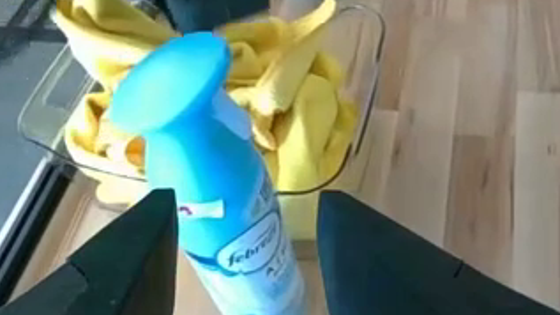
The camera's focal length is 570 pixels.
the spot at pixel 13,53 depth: 211.6 cm
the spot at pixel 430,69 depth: 51.8 cm
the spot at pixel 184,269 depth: 44.1 cm
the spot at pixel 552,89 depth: 48.5 cm
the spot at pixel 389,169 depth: 46.5 cm
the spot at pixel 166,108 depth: 21.8 cm
